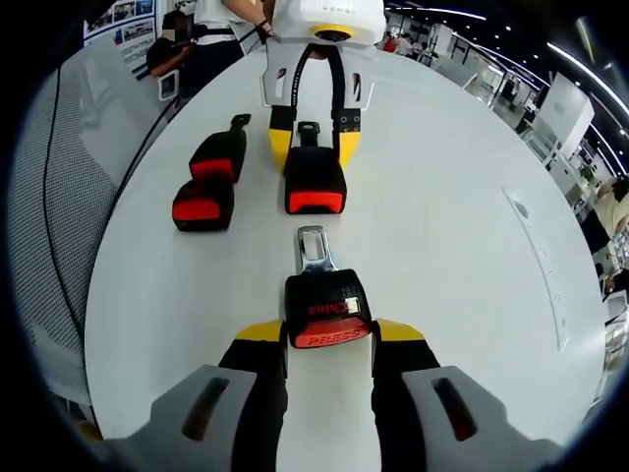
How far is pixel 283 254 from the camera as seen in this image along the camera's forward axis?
0.158 m

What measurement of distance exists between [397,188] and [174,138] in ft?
1.078

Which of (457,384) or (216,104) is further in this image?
(216,104)

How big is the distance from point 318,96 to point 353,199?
25.7 centimetres

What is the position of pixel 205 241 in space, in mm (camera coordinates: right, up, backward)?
(-97, -6, -155)

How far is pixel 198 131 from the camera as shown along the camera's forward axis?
249mm

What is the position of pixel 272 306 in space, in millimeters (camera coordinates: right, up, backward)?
(-34, -49, -135)

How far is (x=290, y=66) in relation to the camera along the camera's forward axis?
0.441ft

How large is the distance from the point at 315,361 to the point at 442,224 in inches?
7.02

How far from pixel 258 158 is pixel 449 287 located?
23.5 centimetres

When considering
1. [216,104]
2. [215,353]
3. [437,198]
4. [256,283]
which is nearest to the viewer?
[215,353]

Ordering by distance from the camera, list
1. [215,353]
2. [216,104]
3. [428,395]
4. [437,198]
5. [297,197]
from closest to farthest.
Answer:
[428,395]
[215,353]
[297,197]
[437,198]
[216,104]

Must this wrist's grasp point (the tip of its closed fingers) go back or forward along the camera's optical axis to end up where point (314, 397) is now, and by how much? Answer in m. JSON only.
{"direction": "back", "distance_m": 0.022}

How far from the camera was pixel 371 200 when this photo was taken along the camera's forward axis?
0.199m

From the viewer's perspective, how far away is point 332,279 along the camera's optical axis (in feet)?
0.430

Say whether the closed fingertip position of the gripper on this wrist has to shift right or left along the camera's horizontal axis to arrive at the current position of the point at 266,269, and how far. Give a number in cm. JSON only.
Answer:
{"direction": "left", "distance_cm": 4.5}

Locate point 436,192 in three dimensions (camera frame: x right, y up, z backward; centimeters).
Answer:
(14.0, 5.1, -22.2)

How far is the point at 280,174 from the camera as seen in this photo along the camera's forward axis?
0.205 metres

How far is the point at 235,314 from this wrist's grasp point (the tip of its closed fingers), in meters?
0.064

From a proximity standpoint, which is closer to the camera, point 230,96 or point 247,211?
point 247,211

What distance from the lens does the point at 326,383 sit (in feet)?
0.359

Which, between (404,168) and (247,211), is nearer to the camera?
(247,211)

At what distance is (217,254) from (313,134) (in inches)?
6.89

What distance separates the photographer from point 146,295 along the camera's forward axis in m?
0.120

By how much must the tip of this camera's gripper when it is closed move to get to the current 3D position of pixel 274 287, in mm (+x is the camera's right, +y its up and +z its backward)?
(-37, 24, -17)

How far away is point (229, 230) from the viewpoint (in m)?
0.163

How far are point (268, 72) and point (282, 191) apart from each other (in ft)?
0.375
